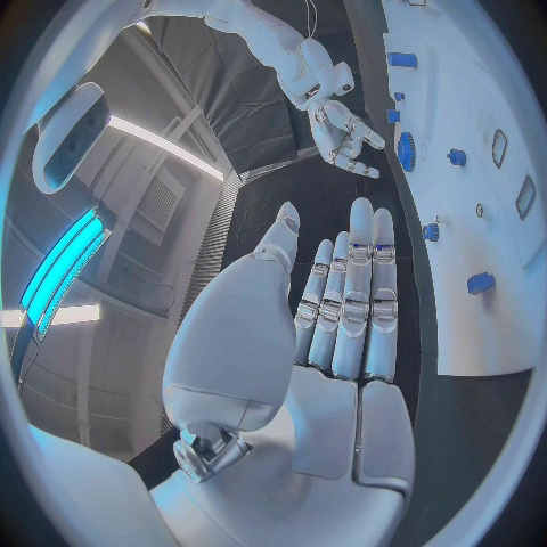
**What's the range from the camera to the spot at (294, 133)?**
102 centimeters.

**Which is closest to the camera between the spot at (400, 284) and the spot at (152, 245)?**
The closer one is the spot at (400, 284).

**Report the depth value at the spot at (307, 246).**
That's 85 centimeters.

